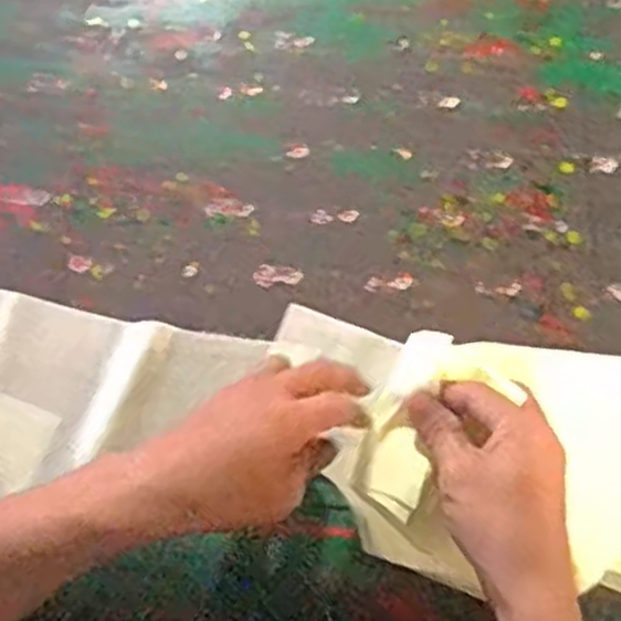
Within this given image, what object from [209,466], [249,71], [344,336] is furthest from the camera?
[249,71]

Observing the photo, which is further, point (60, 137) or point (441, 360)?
point (60, 137)

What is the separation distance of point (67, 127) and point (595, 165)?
402 millimetres

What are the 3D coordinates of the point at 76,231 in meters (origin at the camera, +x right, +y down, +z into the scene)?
(-0.173, -0.058, 0.637)

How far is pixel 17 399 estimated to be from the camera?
594 mm

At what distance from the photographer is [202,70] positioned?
67.9 cm

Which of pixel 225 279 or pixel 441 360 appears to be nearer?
pixel 441 360

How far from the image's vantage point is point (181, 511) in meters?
0.464

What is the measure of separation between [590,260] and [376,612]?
286 mm

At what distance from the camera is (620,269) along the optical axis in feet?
2.112

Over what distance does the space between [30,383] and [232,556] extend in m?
0.178

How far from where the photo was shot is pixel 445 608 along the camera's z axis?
1.837ft

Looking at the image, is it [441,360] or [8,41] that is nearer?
[441,360]

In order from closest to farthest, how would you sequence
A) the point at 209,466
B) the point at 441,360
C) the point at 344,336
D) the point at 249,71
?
the point at 209,466, the point at 441,360, the point at 344,336, the point at 249,71

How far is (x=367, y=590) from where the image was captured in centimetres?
56.5

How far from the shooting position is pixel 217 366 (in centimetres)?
59.2

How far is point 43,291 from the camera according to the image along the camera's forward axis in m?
0.625

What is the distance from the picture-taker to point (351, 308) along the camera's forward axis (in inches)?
24.58

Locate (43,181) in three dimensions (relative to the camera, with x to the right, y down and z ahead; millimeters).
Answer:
(-201, -97, 645)

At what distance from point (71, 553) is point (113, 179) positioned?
29.9cm

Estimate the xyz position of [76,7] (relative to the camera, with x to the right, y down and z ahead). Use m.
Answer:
(-0.191, -0.248, 0.688)

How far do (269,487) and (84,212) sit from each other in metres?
0.270

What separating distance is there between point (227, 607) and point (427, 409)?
0.175 meters
